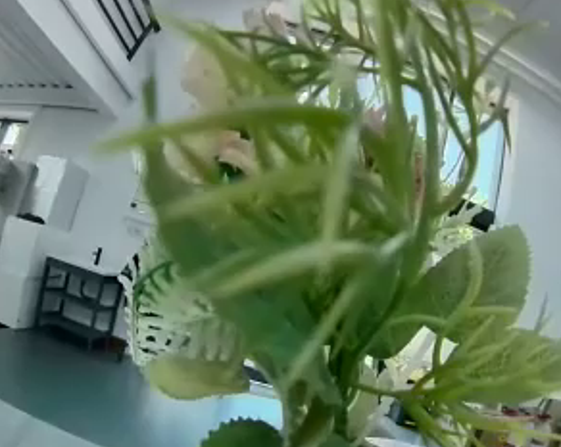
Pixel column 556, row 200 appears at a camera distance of 3.1m.
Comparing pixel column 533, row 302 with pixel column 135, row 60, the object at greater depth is pixel column 135, row 60.
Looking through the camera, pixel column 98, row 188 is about 3.0m away.
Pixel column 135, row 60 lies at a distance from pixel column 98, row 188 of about 1.7m.
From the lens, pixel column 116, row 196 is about 3.0m away.
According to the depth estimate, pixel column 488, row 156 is 3.5m from the camera.
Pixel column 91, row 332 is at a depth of 2.4m.
